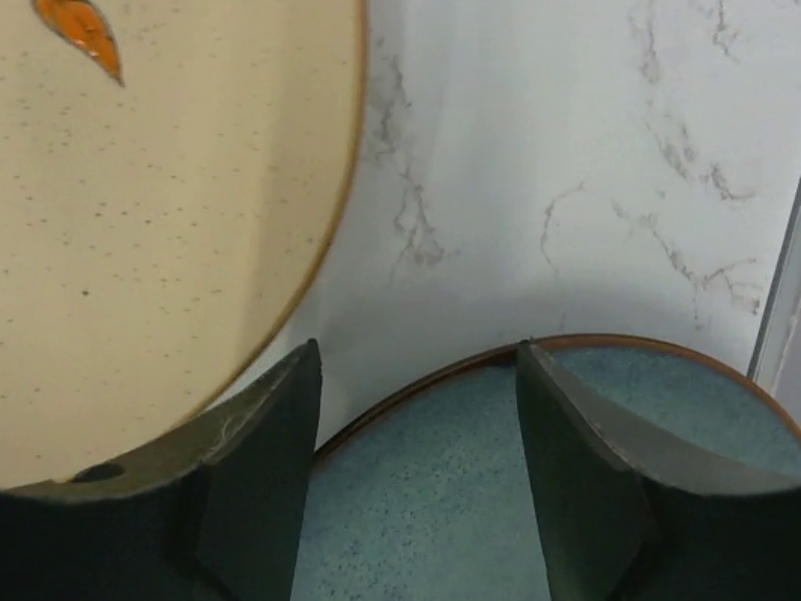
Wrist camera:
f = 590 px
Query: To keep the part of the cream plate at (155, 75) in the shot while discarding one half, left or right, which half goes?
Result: right
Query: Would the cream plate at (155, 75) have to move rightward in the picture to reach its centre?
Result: yes
